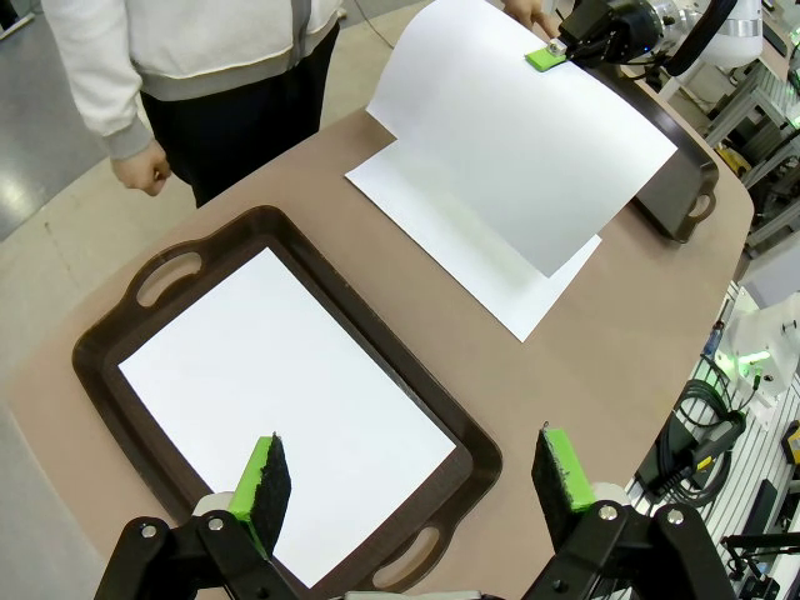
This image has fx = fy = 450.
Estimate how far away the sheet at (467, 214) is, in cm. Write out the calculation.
Physical size ≈ 29.3 cm
Edges: (386, 149), (562, 291)
Apparent size = √((562 - 386)² + (291 - 149)²) = 226 px
Distance from the camera = focal length × physical size / apparent size = 450 × 29.3 / 226 = 58.3 cm
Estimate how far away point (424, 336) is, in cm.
49.2
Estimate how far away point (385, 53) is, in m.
1.935
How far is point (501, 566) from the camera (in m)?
0.417
